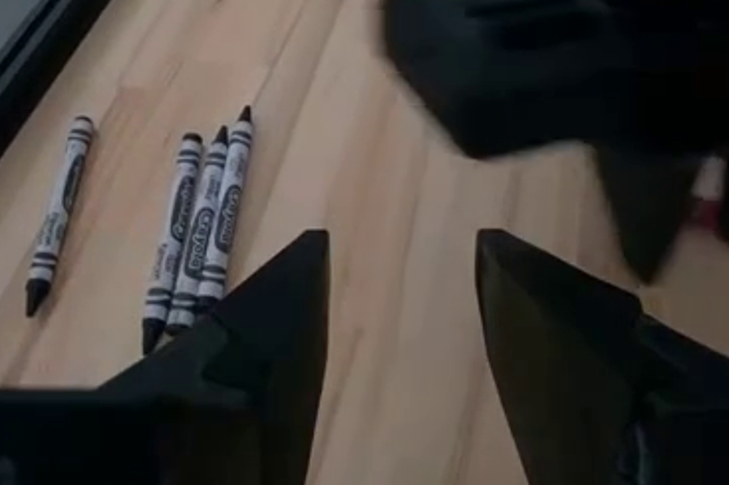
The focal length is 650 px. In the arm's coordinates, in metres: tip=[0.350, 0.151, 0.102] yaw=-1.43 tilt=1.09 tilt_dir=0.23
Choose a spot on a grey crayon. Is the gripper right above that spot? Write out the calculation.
Grey crayon: pixel (215, 161)
Going straight down, the gripper lands at: (459, 452)
Gap right in the picture ≈ -0.084 m
Gap up in the picture ≈ 0.109 m
Picture right, in the arm's axes = (cos(yaw), sin(yaw)) = (cos(-1.43), sin(-1.43)) = (0.140, -0.990)
Picture up, in the arm's axes = (-sin(yaw), cos(yaw)) = (0.990, 0.140)
Move = gap right × picture right + gap up × picture up = -0.084 × (0.140, -0.990) + 0.109 × (0.990, 0.140) = (0.096, 0.098) m
Target = tip + move = (0.350, 0.151) + (0.096, 0.098) = (0.446, 0.249) m
Length of the move = √(0.096² + 0.098²) = 0.137 m
Lined up (within 0.02 m)? 0.137 ≥ 0.02, so no
